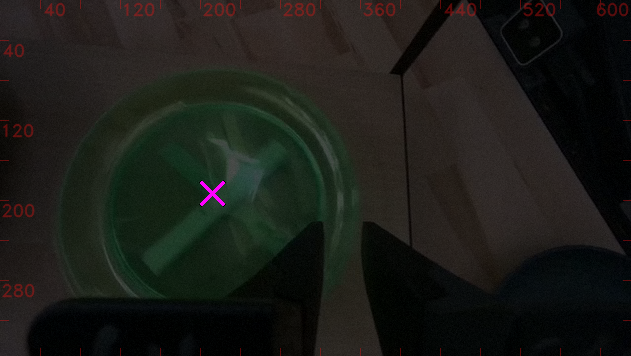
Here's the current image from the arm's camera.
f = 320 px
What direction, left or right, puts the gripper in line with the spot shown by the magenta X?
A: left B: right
A
